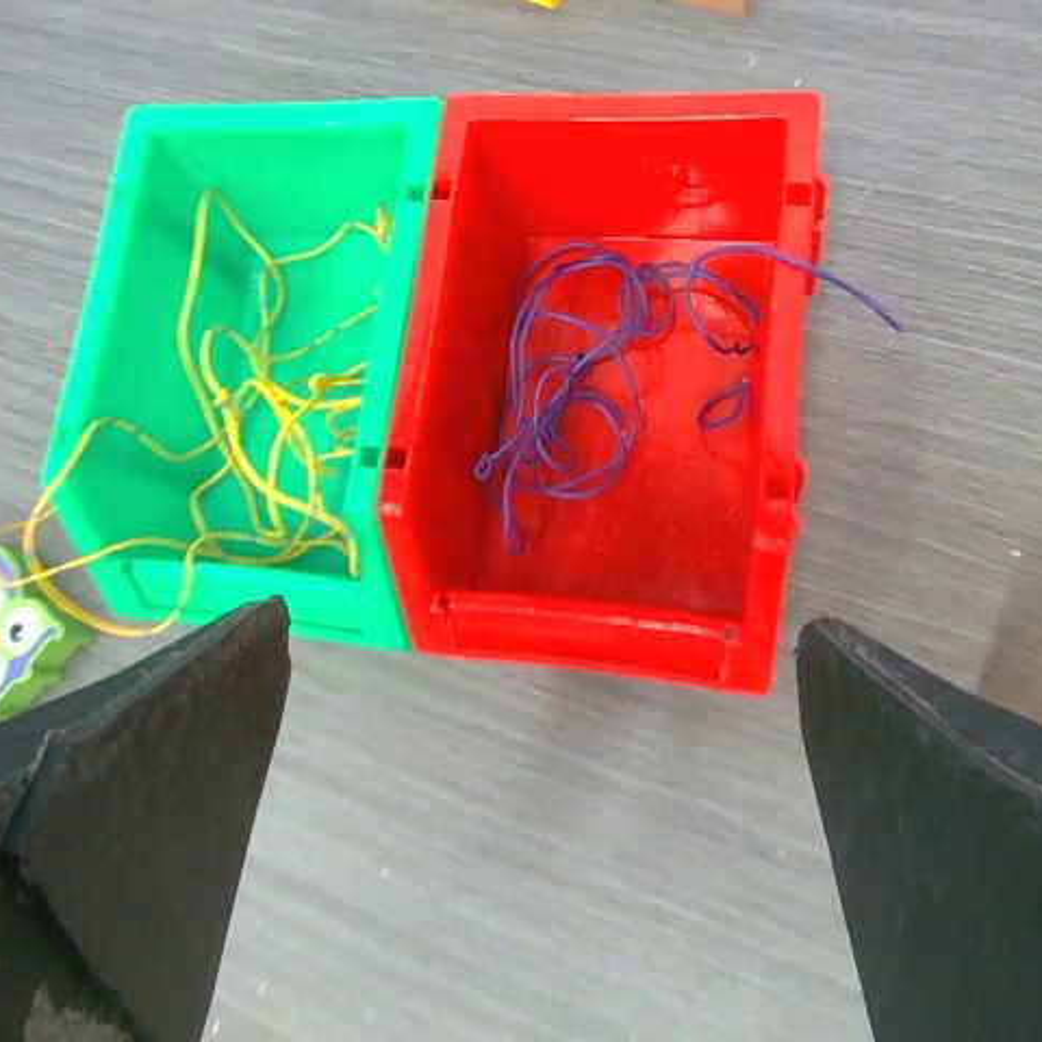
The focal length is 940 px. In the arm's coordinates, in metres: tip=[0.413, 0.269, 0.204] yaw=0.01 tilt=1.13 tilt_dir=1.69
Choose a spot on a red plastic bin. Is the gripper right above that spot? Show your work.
Red plastic bin: pixel (663, 174)
Where the gripper would land: (668, 697)
Gap right in the picture ~ 0.009 m
Gap up in the picture ~ 0.169 m
Picture right, in the arm's axes = (cos(yaw), sin(yaw)) = (cos(0.01), sin(0.01)) = (1.000, 0.010)
Picture up, in the arm's axes = (-sin(yaw), cos(yaw)) = (-0.010, 1.000)
Move = gap right * picture right + gap up * picture up = 0.009 * (1.000, 0.010) + 0.169 * (-0.010, 1.000) = (0.007, 0.169) m
Goal = tip + move = (0.413, 0.269) + (0.007, 0.169) = (0.420, 0.438) m
Distance to move = sqrt(0.007**2 + 0.169**2) = 0.169 m
Lined up (within 0.02 m)? 0.169 >= 0.02, so no
